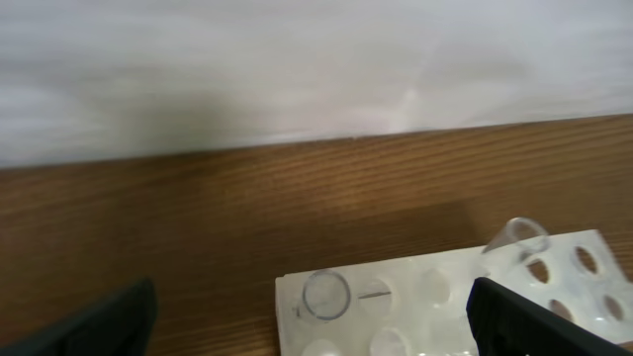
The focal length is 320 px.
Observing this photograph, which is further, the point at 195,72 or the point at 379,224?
the point at 379,224

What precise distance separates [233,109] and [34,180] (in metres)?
0.173

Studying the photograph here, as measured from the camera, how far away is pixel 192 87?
22.6cm

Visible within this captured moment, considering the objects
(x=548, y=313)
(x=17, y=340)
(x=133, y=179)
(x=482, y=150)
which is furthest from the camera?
(x=482, y=150)

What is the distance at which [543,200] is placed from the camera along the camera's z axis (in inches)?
11.66

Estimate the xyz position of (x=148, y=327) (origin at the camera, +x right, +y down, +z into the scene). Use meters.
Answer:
(-0.048, 0.044, 0.094)

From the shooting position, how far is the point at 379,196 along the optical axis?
28.1 centimetres

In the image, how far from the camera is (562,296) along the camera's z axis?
0.158 meters

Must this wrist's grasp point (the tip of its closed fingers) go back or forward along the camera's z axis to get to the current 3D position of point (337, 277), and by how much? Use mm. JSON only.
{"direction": "forward", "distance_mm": 55}

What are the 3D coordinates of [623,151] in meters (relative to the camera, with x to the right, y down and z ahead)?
(0.332, -0.029, 0.337)

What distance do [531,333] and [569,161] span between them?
1.104 feet

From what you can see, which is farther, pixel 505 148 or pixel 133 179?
pixel 505 148

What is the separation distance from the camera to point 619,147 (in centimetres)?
34.0

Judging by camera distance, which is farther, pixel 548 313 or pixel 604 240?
pixel 604 240

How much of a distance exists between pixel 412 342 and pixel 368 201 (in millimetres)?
145

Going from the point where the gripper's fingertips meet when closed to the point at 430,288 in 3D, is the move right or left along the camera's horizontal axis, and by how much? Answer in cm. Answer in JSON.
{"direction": "right", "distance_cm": 5.8}

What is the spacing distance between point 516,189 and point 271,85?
0.245 metres

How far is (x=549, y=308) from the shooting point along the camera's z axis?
15.5 centimetres

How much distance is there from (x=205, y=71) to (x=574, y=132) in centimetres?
38.2

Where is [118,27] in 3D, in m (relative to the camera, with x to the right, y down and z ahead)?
(-0.109, -0.086, 0.179)

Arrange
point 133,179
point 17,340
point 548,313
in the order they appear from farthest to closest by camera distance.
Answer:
point 133,179, point 17,340, point 548,313

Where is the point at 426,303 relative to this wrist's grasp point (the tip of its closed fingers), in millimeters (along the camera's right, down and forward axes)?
(54, 23, 53)

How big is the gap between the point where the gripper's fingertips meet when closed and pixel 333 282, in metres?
0.056

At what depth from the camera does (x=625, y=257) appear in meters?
0.274

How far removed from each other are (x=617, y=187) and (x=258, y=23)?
0.368 meters

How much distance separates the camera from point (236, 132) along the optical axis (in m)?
0.278

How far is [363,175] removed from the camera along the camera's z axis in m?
0.291
